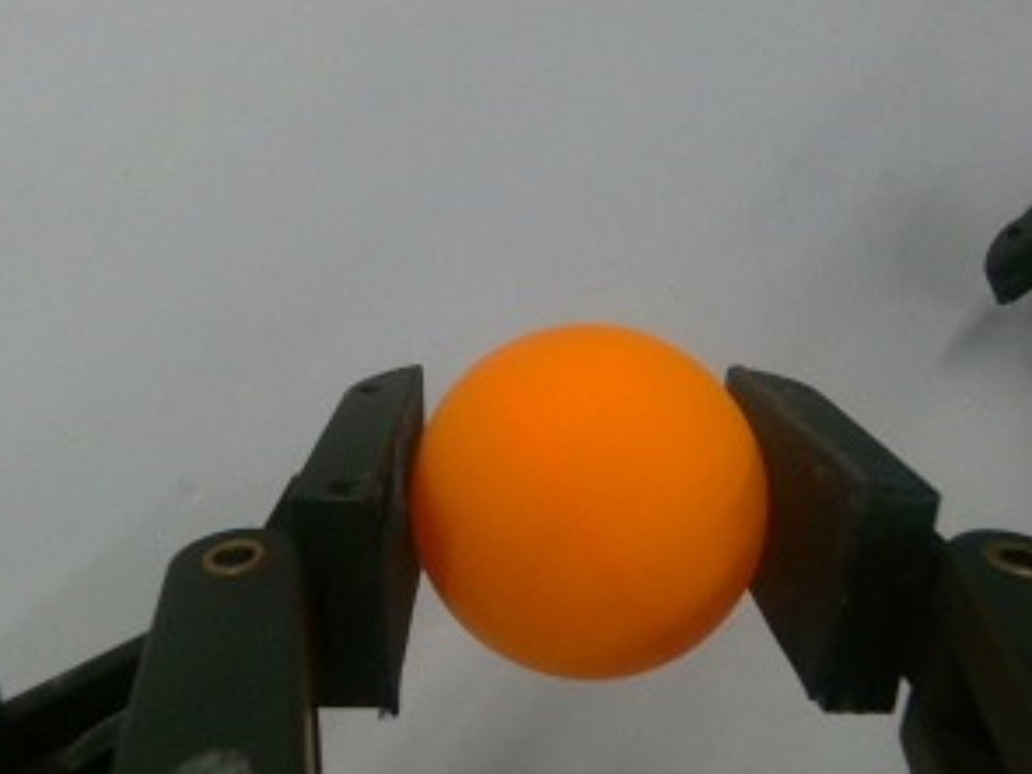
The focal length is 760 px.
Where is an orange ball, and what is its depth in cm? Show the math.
Location: (585, 492)
Edge pixels: (464, 375), (714, 625)
Span in pixels = sqrt((714 - 464)^2 + (625 - 375)^2) = 354 px
Actual span ≈ 4.0 cm
Distance from the camera = focal length * actual span / span in pixels = 760 * 4.0 / 354 = 8.6 cm
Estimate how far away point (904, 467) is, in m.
0.078
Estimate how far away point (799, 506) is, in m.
0.085
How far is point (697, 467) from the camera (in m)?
0.081
